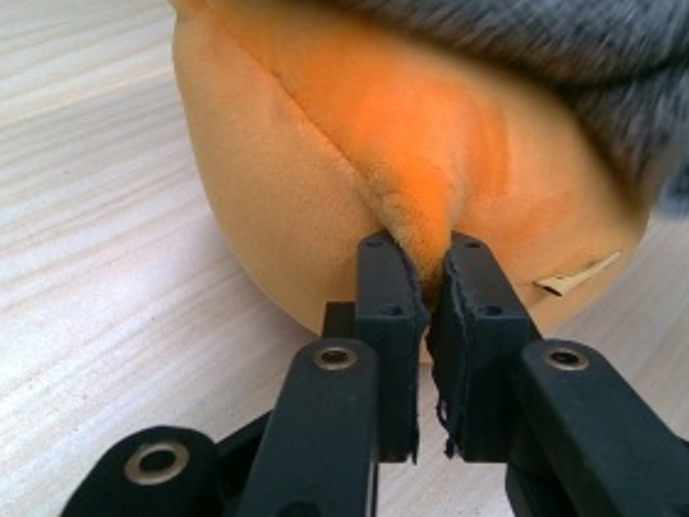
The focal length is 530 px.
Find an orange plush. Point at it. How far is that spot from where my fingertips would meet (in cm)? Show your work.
Where the fingertips would meet: at (418, 285), depth ≈ 11.4 cm
Orange plush: at (366, 133), depth ≈ 11.3 cm
Ahead = object depth − fingertip depth = 11.3 − 11.4 = -0.1 cm
Right of the fingertips ≈ -1.1 cm
Down from the fingertips ≈ -3.2 cm
Straight-line distance = √(ahead² + right² + down²) = √((-0.1)² + (-1.1)² + (-3.2)²) = 3.4 cm
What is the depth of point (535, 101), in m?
0.128
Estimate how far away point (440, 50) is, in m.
0.126
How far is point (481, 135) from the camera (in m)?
0.121
